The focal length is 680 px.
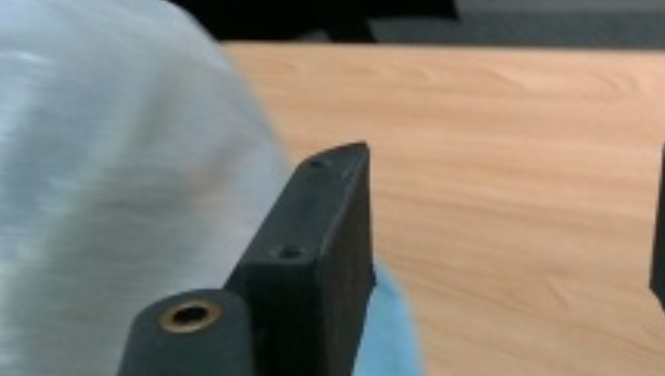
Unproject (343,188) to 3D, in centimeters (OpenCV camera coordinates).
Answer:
(0.2, 0.0, 10.1)

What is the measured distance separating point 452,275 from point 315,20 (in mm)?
1487

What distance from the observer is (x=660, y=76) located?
1.313 feet

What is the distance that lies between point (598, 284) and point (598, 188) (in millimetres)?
67

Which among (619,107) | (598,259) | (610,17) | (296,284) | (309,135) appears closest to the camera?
(296,284)

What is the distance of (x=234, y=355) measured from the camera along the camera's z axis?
0.227ft

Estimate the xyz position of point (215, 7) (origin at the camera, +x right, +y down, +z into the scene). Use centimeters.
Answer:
(-25.4, -40.5, 156.6)

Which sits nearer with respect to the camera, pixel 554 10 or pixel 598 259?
pixel 598 259

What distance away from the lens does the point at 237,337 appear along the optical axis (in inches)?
2.83

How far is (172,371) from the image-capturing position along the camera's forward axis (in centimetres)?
6.8

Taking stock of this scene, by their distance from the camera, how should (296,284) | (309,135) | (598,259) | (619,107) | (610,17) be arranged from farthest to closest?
1. (610,17)
2. (309,135)
3. (619,107)
4. (598,259)
5. (296,284)

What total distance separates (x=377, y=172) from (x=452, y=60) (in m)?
0.131

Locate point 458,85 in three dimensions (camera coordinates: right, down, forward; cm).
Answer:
(9.2, -7.5, 48.4)

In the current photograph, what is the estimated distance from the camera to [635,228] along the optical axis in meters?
0.318

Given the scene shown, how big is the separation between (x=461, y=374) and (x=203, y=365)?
252mm

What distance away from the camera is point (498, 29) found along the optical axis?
5.951 feet

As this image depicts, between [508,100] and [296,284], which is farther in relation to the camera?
[508,100]

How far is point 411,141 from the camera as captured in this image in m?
0.452

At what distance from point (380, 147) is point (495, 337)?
0.188 meters

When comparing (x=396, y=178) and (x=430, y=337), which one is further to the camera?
(x=396, y=178)

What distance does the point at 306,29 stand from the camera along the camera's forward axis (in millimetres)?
1775

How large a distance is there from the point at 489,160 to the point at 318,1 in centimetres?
133.6

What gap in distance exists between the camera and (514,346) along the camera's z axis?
0.299 m
